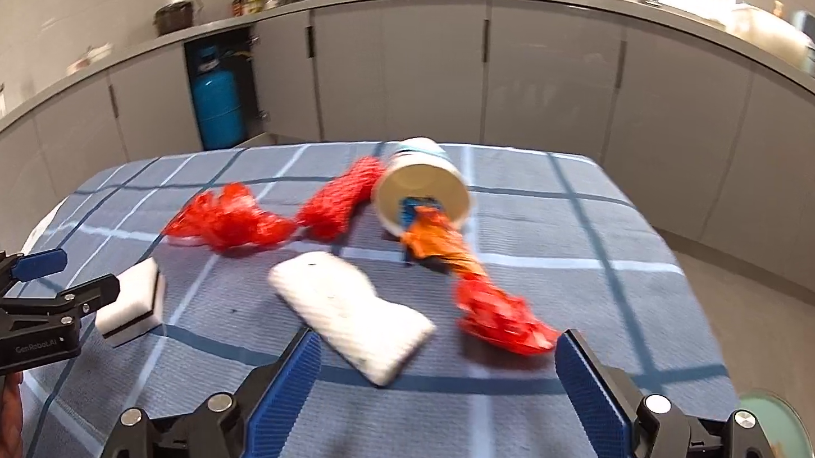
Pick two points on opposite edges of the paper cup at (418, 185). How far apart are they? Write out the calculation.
Real size ≈ 6.4 cm
Edge pixels: (373, 191), (462, 180)
Size in pixels = √((462 - 373)² + (191 - 180)²) = 90 px
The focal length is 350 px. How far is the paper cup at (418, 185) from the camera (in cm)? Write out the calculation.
Distance from the camera = focal length · real size / size in pixels = 350 · 6.4 / 90 = 24.9 cm
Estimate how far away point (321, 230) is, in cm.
26.3
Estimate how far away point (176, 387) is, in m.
0.151
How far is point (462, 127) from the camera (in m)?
1.194
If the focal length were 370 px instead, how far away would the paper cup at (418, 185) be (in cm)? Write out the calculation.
Distance from the camera = focal length · real size / size in pixels = 370 · 6.4 / 90 = 26.3 cm
